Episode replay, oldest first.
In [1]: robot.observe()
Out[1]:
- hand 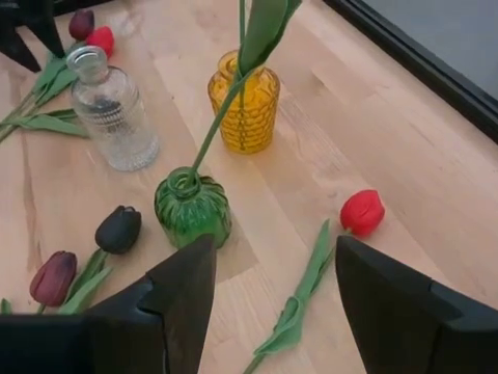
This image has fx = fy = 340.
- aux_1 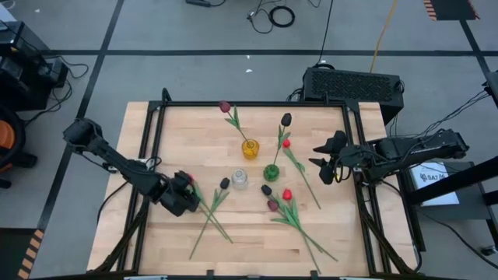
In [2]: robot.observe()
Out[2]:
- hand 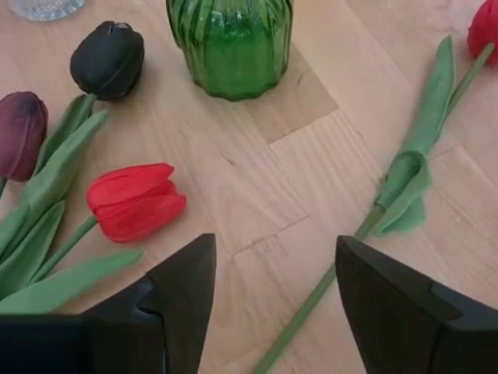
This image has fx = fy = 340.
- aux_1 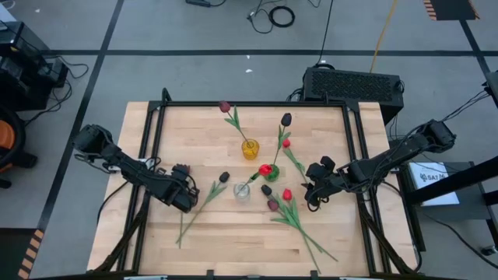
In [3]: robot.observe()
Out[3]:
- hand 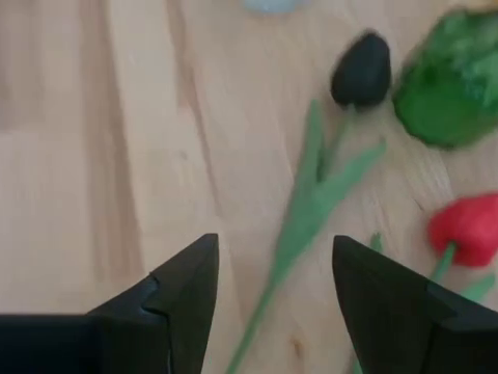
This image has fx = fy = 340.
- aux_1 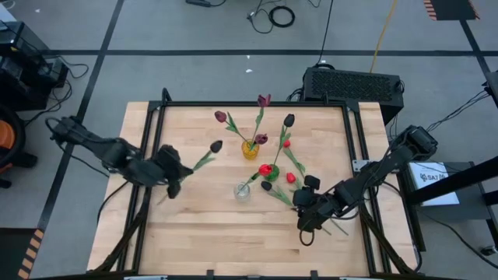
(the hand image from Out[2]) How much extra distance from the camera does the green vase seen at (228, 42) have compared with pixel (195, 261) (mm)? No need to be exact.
78

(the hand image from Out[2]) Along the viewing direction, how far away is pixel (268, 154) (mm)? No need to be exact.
186

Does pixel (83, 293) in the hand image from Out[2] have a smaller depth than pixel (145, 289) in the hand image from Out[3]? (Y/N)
N

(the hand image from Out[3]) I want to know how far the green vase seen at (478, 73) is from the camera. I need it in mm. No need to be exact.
157

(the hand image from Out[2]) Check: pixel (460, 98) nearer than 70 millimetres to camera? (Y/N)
N

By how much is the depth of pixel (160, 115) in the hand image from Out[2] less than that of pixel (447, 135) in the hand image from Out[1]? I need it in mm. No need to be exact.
182

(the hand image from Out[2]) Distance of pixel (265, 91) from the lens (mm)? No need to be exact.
199

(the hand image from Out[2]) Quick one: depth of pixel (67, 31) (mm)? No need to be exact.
221

